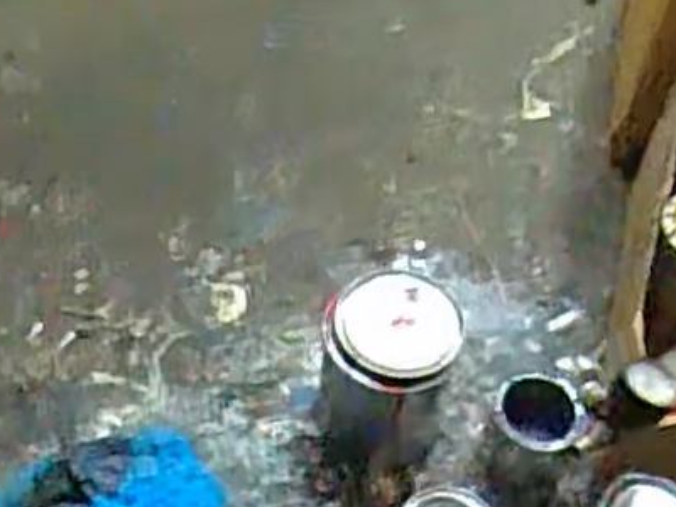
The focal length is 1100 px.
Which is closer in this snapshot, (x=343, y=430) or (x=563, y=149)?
(x=343, y=430)

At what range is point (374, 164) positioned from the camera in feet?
3.610

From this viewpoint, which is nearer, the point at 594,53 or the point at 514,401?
the point at 514,401

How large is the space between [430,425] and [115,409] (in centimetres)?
26.2

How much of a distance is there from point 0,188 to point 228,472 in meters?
0.371

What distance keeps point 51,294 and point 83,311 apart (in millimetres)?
40

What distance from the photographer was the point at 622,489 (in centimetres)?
74.5

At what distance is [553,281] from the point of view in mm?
1008

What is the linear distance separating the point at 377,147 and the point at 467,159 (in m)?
0.091

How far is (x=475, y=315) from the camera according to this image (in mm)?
988

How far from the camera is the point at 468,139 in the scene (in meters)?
1.115

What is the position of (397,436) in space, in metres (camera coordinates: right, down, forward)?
(0.049, 0.150, 0.898)

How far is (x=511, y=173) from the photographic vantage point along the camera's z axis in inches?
43.26

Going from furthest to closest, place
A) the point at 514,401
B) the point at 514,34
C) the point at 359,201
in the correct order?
the point at 514,34, the point at 359,201, the point at 514,401

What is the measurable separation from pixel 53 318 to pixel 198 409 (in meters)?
0.154

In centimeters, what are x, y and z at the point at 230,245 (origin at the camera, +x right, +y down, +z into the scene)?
(-9.8, -0.7, 99.9)

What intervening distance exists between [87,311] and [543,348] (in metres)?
0.404

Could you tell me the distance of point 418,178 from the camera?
109.2 centimetres

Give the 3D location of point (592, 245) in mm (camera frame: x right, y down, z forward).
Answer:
(231, -7, 1012)

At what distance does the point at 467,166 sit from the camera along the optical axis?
3.626 feet

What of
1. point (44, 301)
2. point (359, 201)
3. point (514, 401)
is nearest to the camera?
point (514, 401)

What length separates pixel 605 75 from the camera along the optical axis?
3.669 ft

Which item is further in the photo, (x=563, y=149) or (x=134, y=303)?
(x=563, y=149)
